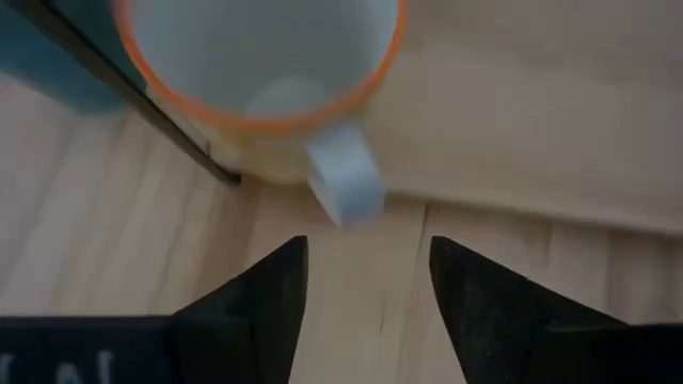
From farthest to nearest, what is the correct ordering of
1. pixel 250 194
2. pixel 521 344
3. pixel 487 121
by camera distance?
pixel 250 194, pixel 487 121, pixel 521 344

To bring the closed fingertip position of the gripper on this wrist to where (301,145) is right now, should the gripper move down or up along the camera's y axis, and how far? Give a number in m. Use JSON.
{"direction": "up", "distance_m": 0.035}

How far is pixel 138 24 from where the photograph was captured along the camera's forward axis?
0.106m

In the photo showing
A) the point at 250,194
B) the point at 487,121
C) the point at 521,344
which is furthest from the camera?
the point at 250,194

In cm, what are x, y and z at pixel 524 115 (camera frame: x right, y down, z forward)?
(11.6, -5.1, 22.0)

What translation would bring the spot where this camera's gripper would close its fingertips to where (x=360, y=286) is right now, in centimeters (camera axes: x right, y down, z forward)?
(0.1, 4.2, 12.2)

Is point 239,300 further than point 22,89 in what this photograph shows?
No

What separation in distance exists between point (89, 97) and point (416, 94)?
8.61 inches

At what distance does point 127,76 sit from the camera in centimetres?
11.3

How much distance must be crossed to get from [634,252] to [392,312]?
0.604 feet

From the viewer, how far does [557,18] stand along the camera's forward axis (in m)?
0.239

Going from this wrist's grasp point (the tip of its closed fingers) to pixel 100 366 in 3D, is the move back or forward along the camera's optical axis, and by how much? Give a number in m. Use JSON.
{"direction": "back", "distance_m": 0.075}

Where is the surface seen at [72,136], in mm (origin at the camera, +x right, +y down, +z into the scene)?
(-193, -42, 242)

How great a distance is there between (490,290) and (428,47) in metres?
0.195

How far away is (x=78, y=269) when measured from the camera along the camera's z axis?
22.3cm

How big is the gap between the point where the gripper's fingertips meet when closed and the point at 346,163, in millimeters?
31

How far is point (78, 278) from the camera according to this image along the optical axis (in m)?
0.222

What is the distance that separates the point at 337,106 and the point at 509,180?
0.151 meters

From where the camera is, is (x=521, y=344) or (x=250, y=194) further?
(x=250, y=194)

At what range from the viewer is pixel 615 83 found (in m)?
0.230

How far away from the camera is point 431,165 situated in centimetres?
20.9

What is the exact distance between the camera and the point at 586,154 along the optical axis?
21.7cm

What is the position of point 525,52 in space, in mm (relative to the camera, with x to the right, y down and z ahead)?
(122, -96, 231)

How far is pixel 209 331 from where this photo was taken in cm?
4.4

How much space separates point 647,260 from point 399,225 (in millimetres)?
183

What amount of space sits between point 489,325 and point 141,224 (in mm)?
231

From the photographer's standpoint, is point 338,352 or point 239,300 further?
point 338,352
